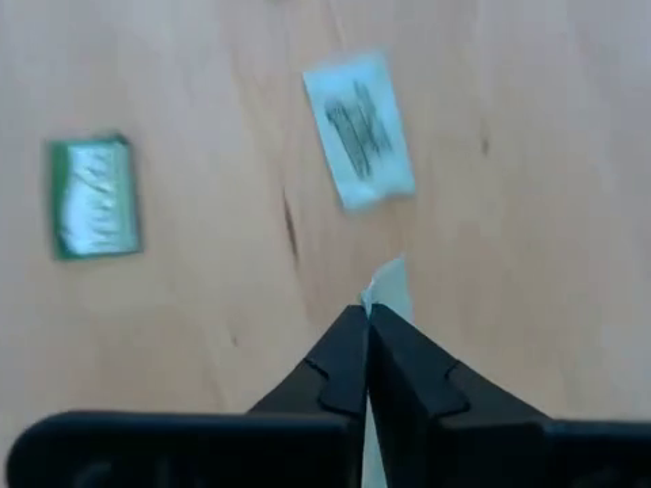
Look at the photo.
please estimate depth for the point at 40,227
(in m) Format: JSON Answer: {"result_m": 0.191}
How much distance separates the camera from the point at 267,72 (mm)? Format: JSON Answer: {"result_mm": 192}
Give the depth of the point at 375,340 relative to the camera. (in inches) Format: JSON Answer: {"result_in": 3.5}
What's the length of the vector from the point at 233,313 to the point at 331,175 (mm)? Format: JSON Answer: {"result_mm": 73}
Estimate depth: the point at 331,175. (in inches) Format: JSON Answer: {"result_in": 7.5}
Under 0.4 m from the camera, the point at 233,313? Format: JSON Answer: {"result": true}
